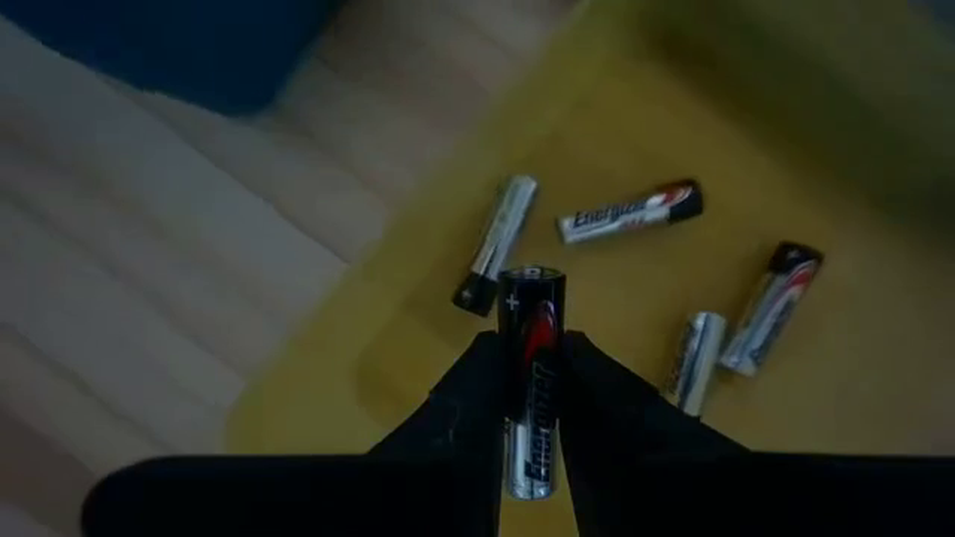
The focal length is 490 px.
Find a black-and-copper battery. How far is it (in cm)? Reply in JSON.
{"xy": [475, 293], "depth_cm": 16.5}
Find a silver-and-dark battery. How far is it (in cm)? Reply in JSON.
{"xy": [797, 260], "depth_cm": 16.3}
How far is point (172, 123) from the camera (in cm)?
17.9
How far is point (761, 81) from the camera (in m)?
0.17
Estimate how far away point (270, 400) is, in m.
0.18
